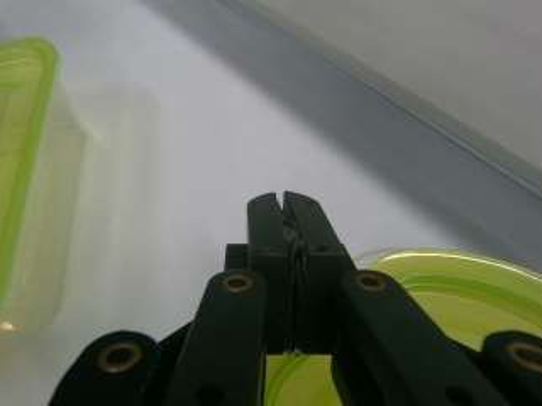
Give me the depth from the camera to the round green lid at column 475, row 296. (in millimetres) 139
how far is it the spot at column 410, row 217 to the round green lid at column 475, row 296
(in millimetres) 44
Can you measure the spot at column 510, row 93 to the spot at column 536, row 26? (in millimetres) 50
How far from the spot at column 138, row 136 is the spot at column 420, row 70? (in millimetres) 155
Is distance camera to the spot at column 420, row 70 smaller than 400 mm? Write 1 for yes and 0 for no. 1
